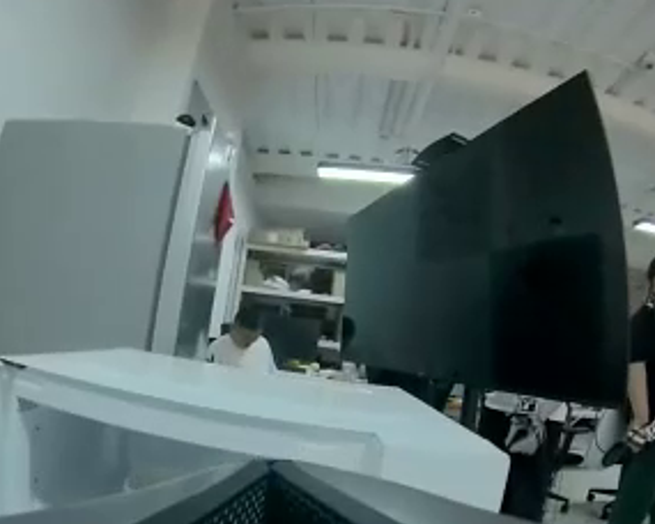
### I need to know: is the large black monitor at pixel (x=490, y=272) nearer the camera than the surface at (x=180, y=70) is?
yes

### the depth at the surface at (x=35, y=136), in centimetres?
65.0

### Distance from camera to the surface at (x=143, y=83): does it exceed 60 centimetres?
yes

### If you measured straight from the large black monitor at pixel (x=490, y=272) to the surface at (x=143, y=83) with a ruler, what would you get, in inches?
66.2

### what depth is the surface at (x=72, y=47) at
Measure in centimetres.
96.1

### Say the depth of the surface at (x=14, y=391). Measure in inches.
9.2

